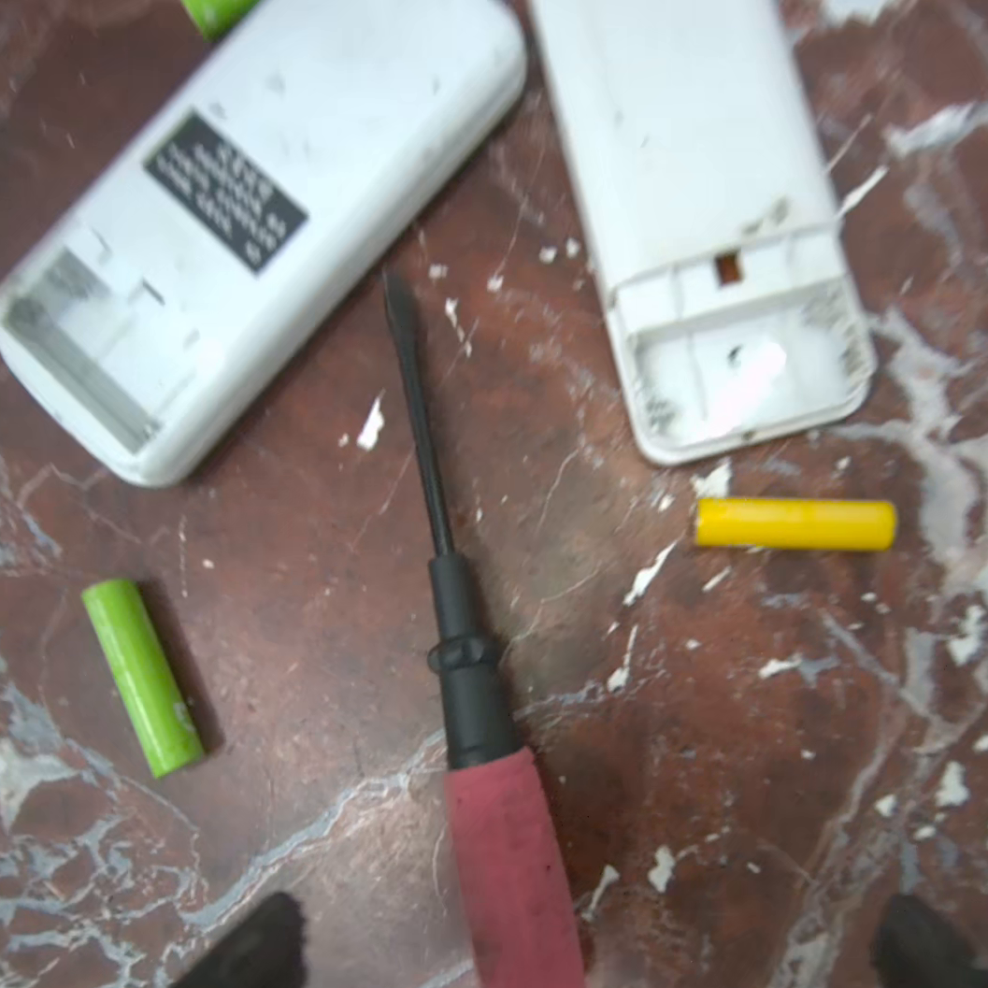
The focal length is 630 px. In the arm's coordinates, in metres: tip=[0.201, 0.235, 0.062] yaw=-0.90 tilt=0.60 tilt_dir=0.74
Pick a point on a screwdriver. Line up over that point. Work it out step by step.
Screwdriver: pixel (497, 809)
Spot straight below the gripper: (587, 832)
Error right in the image ~ -0.017 m
Error up in the image ~ 0.009 m
Image right, in the arm's axes = (cos(yaw), sin(yaw)) = (cos(-0.90), sin(-0.90)) = (0.622, -0.783)
Image up, in the arm's axes = (-sin(yaw), cos(yaw)) = (0.783, 0.622)
Move = error right * image right + error up * image up = -0.017 * (0.622, -0.783) + 0.009 * (0.783, 0.622) = (-0.004, 0.019) m
New position = tip + move = (0.201, 0.235) + (-0.004, 0.019) = (0.197, 0.254) m
Distance to move = sqrt((-0.004)**2 + 0.019**2) = 0.019 m
Lined up already (within 0.02 m)? 0.019 < 0.02, so yes
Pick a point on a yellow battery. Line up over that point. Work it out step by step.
Yellow battery: pixel (734, 522)
Spot straight below the gripper: (587, 832)
Error right in the image ~ 0.033 m
Error up in the image ~ 0.064 m
Image right, in the arm's axes = (cos(yaw), sin(yaw)) = (cos(-0.90), sin(-0.90)) = (0.622, -0.783)
Image up, in the arm's axes = (-sin(yaw), cos(yaw)) = (0.783, 0.622)
Move = error right * image right + error up * image up = 0.033 * (0.622, -0.783) + 0.064 * (0.783, 0.622) = (0.071, 0.014) m
New position = tip + move = (0.201, 0.235) + (0.071, 0.014) = (0.272, 0.249) m
Distance to move = sqrt(0.071**2 + 0.014**2) = 0.072 m
Lined up already (within 0.02 m)? 0.072 >= 0.02, so no
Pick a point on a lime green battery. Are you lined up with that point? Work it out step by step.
Lime green battery: pixel (111, 599)
Spot straight below the gripper: (587, 832)
Error right in the image ~ -0.107 m
Error up in the image ~ 0.049 m
Image right, in the arm's axes = (cos(yaw), sin(yaw)) = (cos(-0.90), sin(-0.90)) = (0.622, -0.783)
Image up, in the arm's axes = (-sin(yaw), cos(yaw)) = (0.783, 0.622)
Move = error right * image right + error up * image up = -0.107 * (0.622, -0.783) + 0.049 * (0.783, 0.622) = (-0.028, 0.114) m
New position = tip + move = (0.201, 0.235) + (-0.028, 0.114) = (0.173, 0.349) m
Distance to move = sqrt((-0.028)**2 + 0.114**2) = 0.117 m
Lined up (within 0.02 m)? 0.117 >= 0.02, so no
